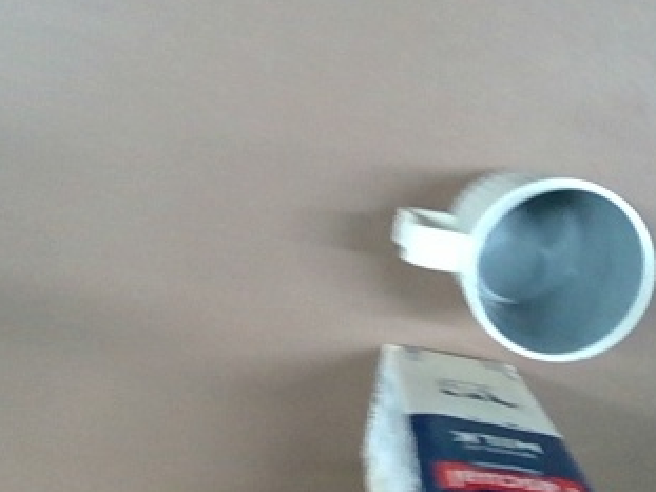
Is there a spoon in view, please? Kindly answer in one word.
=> No
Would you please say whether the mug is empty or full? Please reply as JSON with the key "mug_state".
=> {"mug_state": "empty"}
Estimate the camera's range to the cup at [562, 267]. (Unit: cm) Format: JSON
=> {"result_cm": 44.5}
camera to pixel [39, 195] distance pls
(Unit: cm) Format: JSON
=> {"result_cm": 45.1}
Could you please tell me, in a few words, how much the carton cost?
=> Can't tell from the photo.
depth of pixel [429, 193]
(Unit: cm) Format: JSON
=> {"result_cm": 44.8}
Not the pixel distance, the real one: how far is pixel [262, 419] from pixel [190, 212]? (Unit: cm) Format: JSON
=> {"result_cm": 12.6}
